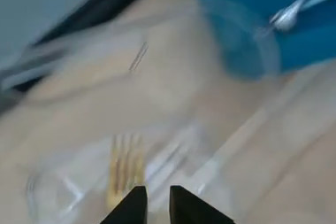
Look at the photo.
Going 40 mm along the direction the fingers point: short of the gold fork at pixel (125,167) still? Yes.
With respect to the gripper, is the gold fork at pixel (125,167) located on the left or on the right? I'd say left.
